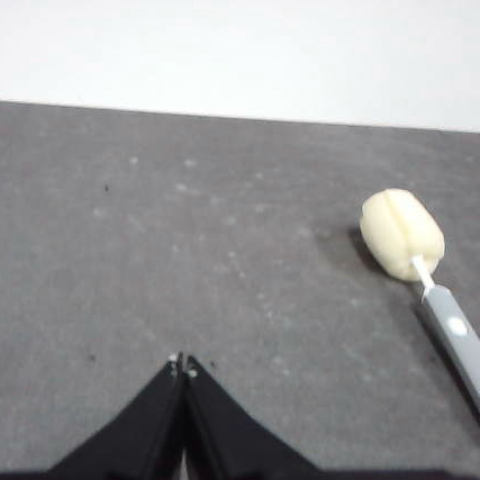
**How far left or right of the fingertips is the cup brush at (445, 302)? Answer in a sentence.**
To line the gripper up with the cup brush at (445, 302), it needs to move 0.179 m to the right.

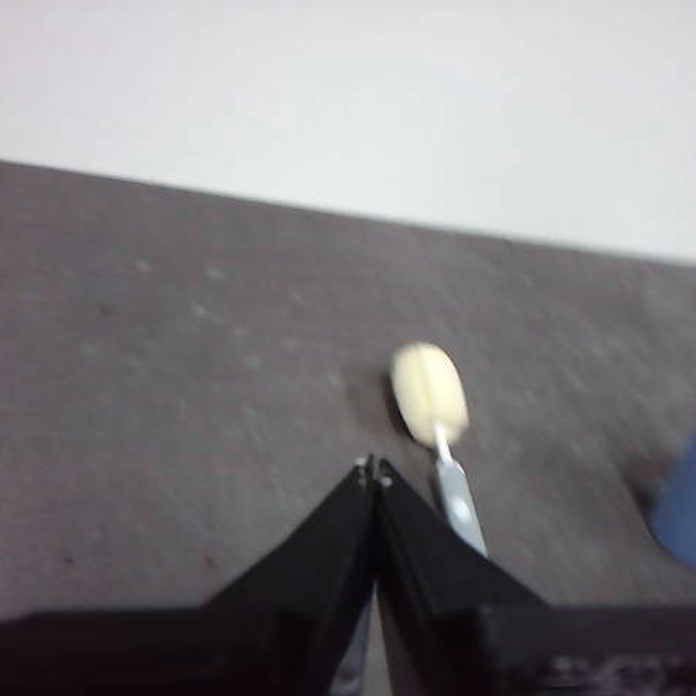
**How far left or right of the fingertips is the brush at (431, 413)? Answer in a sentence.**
To line the gripper up with the brush at (431, 413), it needs to move 0.043 m to the right.

